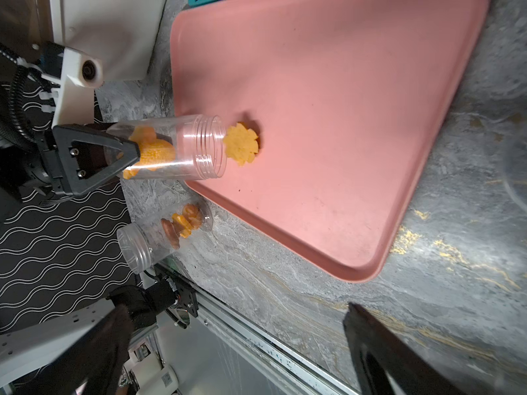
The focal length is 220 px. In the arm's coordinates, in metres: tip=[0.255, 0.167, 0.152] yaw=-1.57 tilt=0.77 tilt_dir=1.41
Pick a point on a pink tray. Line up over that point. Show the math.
Pink tray: at (343, 119)
Going straight down, the gripper lands at: (355, 212)
Offset right in the image ≈ -0.020 m
Offset up in the image ≈ 0.072 m
Image right, in the arm's axes = (cos(yaw), sin(yaw)) = (cos(-1.57), sin(-1.57)) = (0.001, -1.000)
Image up, in the arm's axes = (-sin(yaw), cos(yaw)) = (1.000, 0.001)
Move = offset right × image right + offset up × image up = -0.020 × (0.001, -1.000) + 0.072 × (1.000, 0.001) = (0.072, 0.020) m
Goal = tip + move = (0.255, 0.167) + (0.072, 0.020) = (0.327, 0.187) m
Distance to move = √(0.072² + 0.020²) = 0.075 m
Already lined up (within 0.02 m)? 0.075 ≥ 0.02, so no
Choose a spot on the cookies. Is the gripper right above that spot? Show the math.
Cookies: at (152, 152)
Going straight down, the gripper lands at: (355, 212)
Offset right in the image ≈ -0.175 m
Offset up in the image ≈ 0.038 m
Image right, in the arm's axes = (cos(yaw), sin(yaw)) = (cos(-1.57), sin(-1.57)) = (0.001, -1.000)
Image up, in the arm's axes = (-sin(yaw), cos(yaw)) = (1.000, 0.001)
Move = offset right × image right + offset up × image up = -0.175 × (0.001, -1.000) + 0.038 × (1.000, 0.001) = (0.038, 0.175) m
Goal = tip + move = (0.255, 0.167) + (0.038, 0.175) = (0.293, 0.342) m
Distance to move = √(0.038² + 0.175²) = 0.179 m
Lined up (within 0.02 m)? 0.179 ≥ 0.02, so no
